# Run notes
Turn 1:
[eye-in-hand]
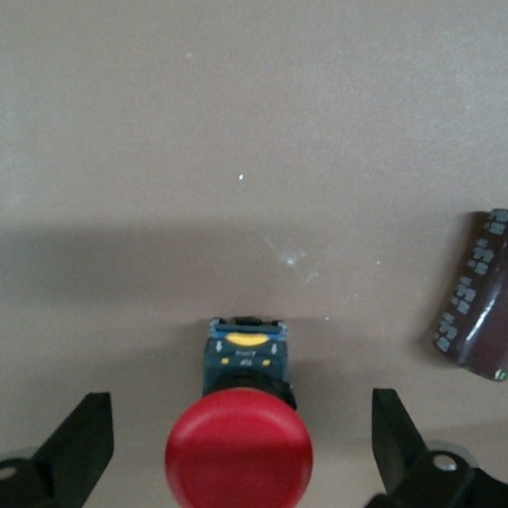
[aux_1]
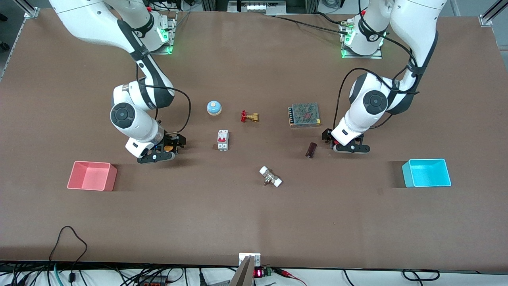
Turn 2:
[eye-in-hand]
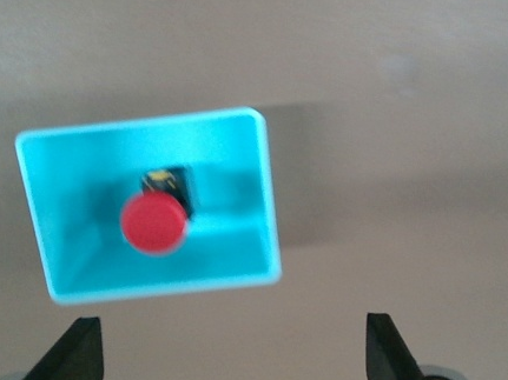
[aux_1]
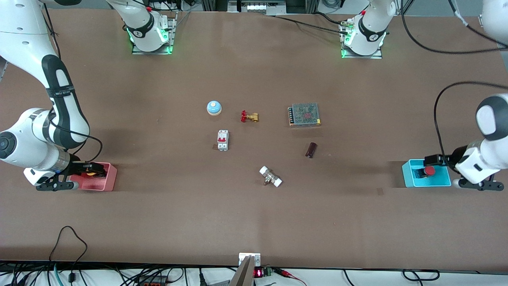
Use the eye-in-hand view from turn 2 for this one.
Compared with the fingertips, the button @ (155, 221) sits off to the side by 5.4 centimetres left.
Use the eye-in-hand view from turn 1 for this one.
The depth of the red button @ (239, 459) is 11.5 centimetres.
